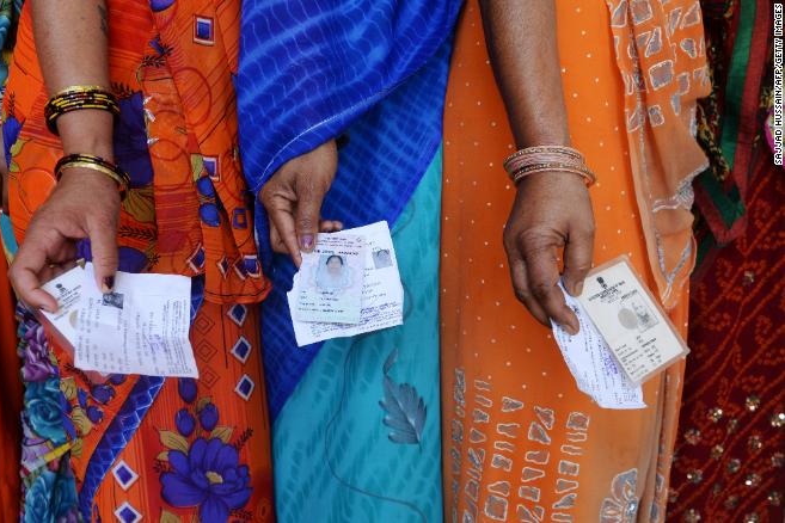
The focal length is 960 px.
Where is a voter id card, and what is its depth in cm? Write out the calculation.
Pixel: (631, 320)
Edge pixels: (596, 268), (661, 369)
Size in pixels = √((661 − 596)² + (369 − 268)²) = 120 px
Physical size ≈ 9.1 cm
Depth = focal length × physical size ÷ size in pixels = 960 × 9.1 ÷ 120 = 72.8 cm
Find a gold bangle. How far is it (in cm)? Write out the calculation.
Pixel: (93, 166)
Edge pixels: (59, 160), (130, 179)
Size in pixels = √((130 − 59)² + (179 − 160)²) = 73 px
Physical size ≈ 6.0 cm
Depth = focal length × physical size ÷ size in pixels = 960 × 6.0 ÷ 73 = 78.9 cm
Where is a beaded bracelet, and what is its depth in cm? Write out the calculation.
Pixel: (547, 162)
Edge pixels: (503, 162), (589, 168)
Size in pixels = √((589 − 503)² + (168 − 162)²) = 86 px
Physical size ≈ 6.6 cm
Depth = focal length × physical size ÷ size in pixels = 960 × 6.6 ÷ 86 = 73.7 cm
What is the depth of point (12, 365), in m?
1.09
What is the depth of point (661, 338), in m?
0.73
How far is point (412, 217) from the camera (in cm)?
85.1
